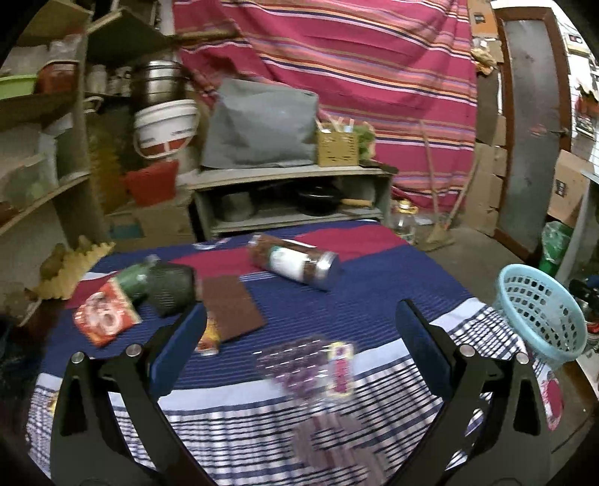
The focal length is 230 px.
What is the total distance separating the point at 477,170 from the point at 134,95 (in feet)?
7.146

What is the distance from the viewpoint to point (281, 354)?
0.232 metres

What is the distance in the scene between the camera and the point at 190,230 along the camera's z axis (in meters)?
0.667

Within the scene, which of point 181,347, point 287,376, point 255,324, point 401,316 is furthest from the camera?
point 255,324

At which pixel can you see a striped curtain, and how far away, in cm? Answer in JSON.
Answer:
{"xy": [356, 75], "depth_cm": 95.9}

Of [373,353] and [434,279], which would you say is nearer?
[373,353]

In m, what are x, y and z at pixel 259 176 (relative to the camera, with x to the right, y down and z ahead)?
(-0.135, -0.210, 0.757)

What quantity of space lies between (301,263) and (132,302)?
0.946ft

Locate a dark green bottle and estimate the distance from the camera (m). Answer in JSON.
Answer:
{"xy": [133, 281], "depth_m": 0.299}

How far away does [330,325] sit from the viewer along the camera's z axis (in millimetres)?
277

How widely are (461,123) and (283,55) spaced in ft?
4.022

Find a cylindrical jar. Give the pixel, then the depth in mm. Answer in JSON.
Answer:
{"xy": [296, 265], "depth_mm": 331}

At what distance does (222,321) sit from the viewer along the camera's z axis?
0.835ft

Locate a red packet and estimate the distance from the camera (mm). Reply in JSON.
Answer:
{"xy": [107, 314], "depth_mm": 244}

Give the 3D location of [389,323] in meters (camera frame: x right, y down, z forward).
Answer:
(0.115, 0.110, 0.269)

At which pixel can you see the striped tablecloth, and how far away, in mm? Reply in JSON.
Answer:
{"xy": [337, 299], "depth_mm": 319}

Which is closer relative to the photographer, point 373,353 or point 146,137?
point 373,353

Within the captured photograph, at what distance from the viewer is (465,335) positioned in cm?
22.2

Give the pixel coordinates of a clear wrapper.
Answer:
(311, 366)

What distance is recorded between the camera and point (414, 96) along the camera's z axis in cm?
105.8

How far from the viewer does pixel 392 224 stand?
46.42 inches

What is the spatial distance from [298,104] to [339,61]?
0.486 metres

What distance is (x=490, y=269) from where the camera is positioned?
1.068 m
